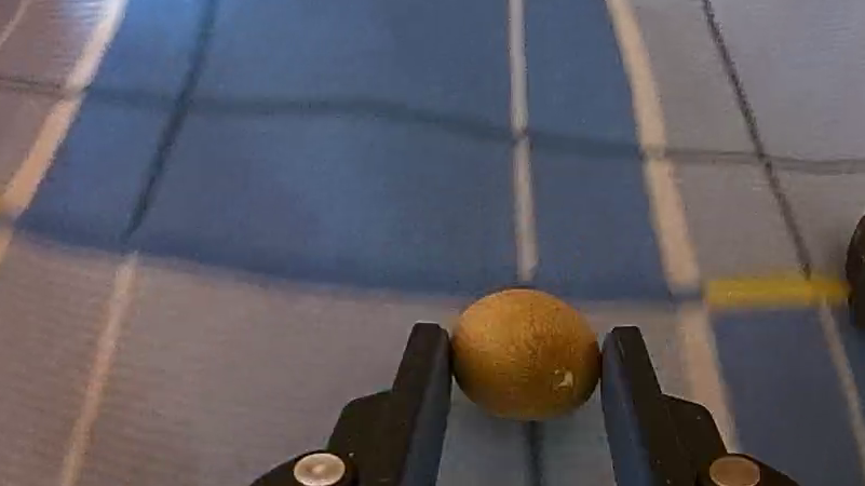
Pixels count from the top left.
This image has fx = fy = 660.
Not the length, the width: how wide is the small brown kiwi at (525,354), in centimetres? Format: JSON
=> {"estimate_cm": 2.5}
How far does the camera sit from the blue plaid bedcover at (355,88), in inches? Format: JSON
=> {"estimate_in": 6.9}
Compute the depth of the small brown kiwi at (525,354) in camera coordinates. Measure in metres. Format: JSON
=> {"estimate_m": 0.106}
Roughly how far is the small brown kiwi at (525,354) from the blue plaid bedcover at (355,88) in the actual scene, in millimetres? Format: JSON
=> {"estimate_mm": 99}
